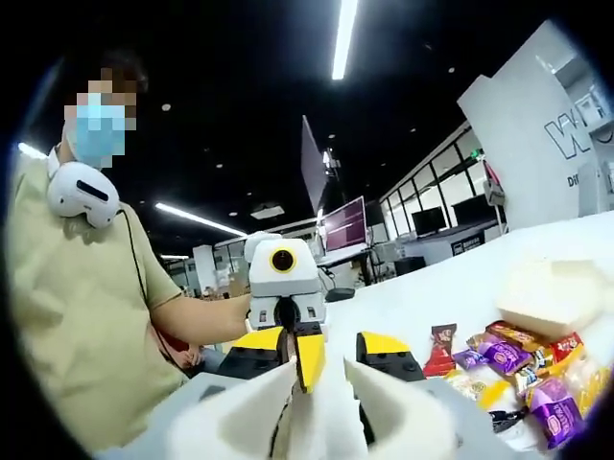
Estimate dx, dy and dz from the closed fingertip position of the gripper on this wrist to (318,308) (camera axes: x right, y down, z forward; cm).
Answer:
(-1.1, 1.2, 6.7)

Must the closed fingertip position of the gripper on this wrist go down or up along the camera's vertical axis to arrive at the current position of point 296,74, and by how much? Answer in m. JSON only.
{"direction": "up", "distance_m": 1.778}

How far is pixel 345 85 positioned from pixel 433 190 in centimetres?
327.6

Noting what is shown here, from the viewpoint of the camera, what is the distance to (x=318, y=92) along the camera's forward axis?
74.25 inches

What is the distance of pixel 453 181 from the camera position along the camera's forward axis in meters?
3.332

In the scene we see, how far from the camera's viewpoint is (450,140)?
2947 millimetres

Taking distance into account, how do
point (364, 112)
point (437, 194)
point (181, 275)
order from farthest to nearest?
point (181, 275) → point (437, 194) → point (364, 112)

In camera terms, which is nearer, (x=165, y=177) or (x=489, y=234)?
(x=489, y=234)

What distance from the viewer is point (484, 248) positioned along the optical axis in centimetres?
62.9

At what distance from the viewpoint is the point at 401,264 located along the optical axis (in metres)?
2.658

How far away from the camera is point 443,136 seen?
9.875 feet

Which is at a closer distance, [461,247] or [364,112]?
[461,247]

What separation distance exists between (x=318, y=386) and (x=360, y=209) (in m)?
0.832

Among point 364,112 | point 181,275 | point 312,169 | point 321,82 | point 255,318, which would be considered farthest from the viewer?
point 181,275

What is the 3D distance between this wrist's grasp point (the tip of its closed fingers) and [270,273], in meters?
0.108

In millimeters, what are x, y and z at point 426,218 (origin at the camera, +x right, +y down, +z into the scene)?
(1629, -329, 2717)

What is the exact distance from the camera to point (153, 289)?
0.894ft

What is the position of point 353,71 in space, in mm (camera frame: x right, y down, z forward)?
(390, -1858, 1607)

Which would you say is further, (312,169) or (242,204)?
(242,204)

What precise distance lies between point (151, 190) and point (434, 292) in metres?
4.017

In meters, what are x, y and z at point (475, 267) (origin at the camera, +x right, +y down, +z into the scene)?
(0.462, 0.079, 0.458)

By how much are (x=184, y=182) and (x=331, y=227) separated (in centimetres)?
303.9

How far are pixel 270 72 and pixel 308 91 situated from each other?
53.9 centimetres

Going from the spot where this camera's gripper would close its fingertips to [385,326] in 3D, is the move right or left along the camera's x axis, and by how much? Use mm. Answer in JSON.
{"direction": "right", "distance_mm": 111}

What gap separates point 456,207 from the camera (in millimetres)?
3181

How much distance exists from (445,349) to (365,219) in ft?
2.520

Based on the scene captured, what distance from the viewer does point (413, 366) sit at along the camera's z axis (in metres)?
0.063
